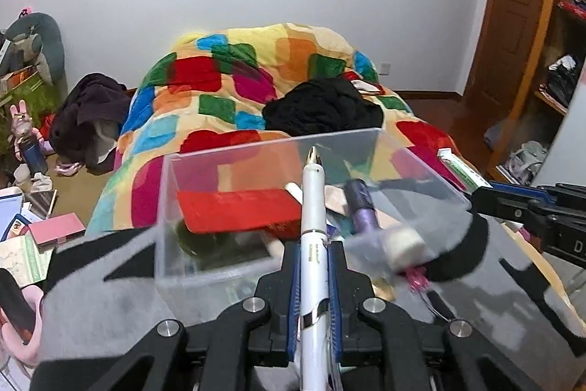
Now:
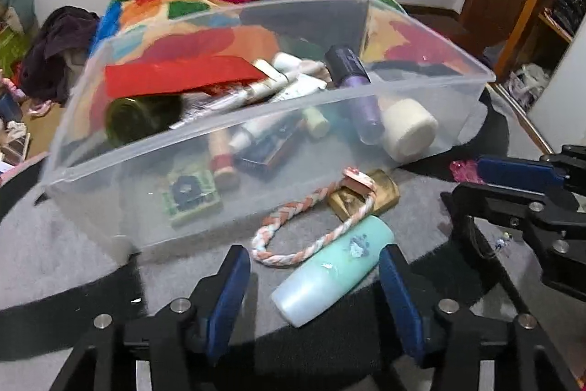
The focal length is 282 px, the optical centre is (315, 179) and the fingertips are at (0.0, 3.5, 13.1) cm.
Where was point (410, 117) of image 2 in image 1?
[403, 244]
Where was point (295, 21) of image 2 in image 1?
[316, 145]
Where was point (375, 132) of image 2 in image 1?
[377, 254]
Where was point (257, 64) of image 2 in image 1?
[289, 188]
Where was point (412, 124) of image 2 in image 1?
[406, 247]
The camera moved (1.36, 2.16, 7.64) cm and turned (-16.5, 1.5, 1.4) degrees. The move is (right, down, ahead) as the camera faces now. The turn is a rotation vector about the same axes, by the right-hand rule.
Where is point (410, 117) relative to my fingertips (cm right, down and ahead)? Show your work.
Same point in image 1: (403, 244)
Lens distortion: too large to triangulate
Depth ≈ 15.0 cm
Right of the camera ≈ 5.3 cm
Down from the camera ≈ -3.5 cm
Offset = (right, down, depth) - fingertips = (5.3, -3.5, 15.0) - (0.0, 3.5, 13.1) = (5.3, -7.0, 1.9) cm
Between the fingers? no
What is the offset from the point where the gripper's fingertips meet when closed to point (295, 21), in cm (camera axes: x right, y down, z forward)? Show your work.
Same point in image 1: (316, 145)
Lens distortion: too large to triangulate
Depth ≈ 22.7 cm
Right of the camera ≈ -1.9 cm
Down from the camera ≈ -14.4 cm
Offset = (right, down, depth) - fingertips = (-1.9, -14.4, 22.7) - (0.0, 3.5, 13.1) = (-1.9, -17.9, 9.6) cm
Between the fingers? no
